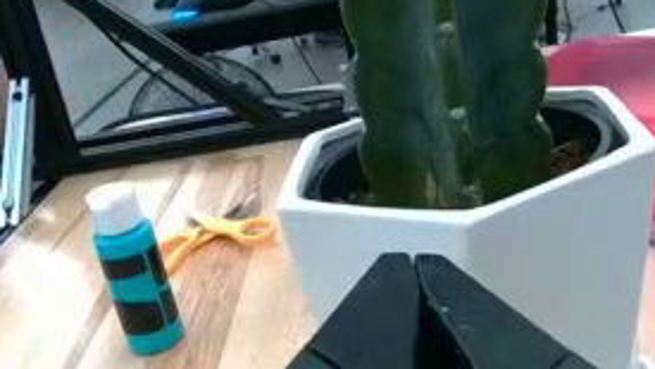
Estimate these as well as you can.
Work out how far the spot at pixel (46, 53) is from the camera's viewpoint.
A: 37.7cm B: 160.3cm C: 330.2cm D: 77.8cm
D: 77.8cm
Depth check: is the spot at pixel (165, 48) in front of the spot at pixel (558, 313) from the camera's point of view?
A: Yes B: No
B: No
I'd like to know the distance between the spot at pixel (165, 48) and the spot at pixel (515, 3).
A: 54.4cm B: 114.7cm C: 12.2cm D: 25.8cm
A: 54.4cm
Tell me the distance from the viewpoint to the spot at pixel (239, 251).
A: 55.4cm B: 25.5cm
A: 55.4cm
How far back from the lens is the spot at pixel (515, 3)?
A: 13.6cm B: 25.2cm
B: 25.2cm
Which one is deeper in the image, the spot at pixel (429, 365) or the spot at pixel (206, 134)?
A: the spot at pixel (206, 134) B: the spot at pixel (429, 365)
A: the spot at pixel (206, 134)
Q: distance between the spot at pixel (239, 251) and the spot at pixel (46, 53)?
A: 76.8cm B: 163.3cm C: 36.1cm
C: 36.1cm
